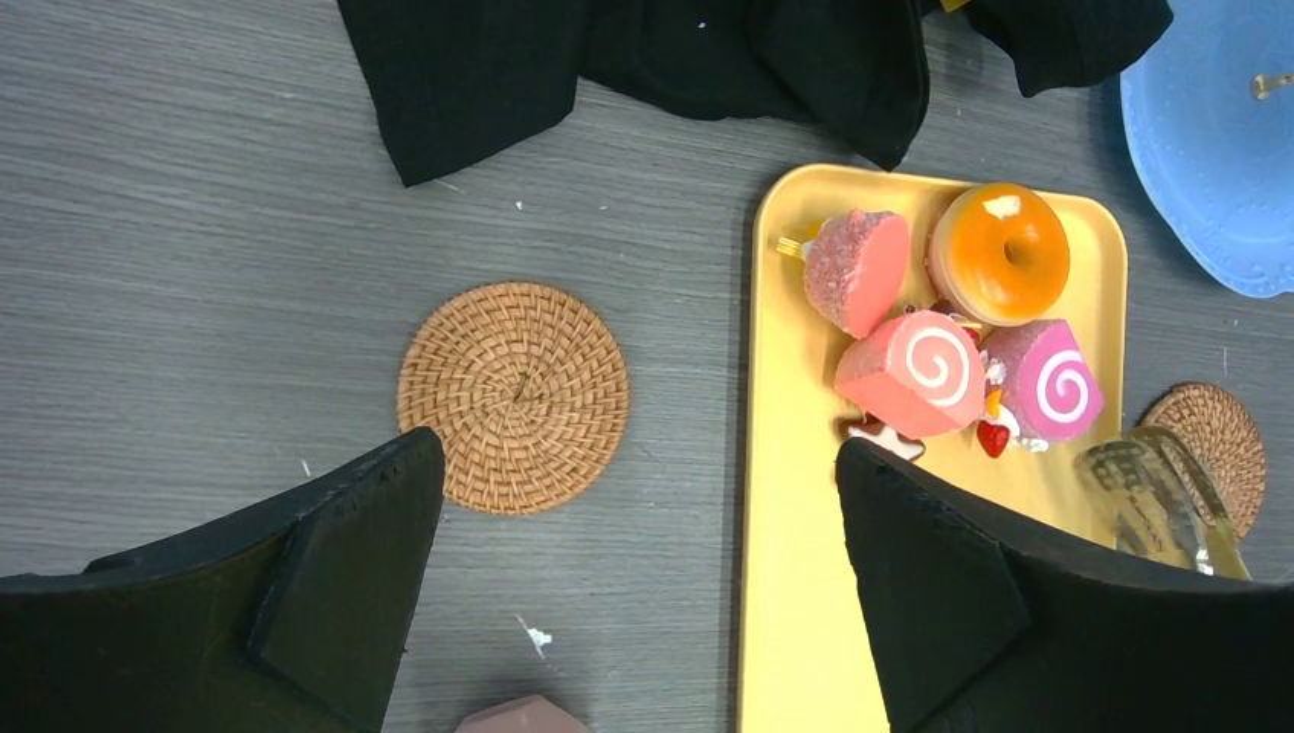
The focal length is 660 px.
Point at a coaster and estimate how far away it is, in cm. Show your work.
Position in the image: (513, 394)
Edge pixels: (449, 301), (583, 490)
Size in pixels = sqrt((583 - 449)^2 + (490 - 301)^2) = 232 px
Actual size ≈ 9.8 cm
Distance = focal length * actual size / size in pixels = 660 * 9.8 / 232 = 27.9 cm
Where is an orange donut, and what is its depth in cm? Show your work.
Position in the image: (1000, 252)
Edge pixels: (998, 184), (998, 326)
Size in pixels = 326 - 184 = 142 px
Actual size ≈ 6.7 cm
Distance = focal length * actual size / size in pixels = 660 * 6.7 / 142 = 31.1 cm
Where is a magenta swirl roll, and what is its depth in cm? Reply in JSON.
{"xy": [1044, 384], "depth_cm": 31.1}
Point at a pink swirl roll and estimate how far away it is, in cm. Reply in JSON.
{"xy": [913, 371], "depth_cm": 28.4}
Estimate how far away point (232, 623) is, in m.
0.074
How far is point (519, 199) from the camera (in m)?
0.281
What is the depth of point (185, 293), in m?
0.248
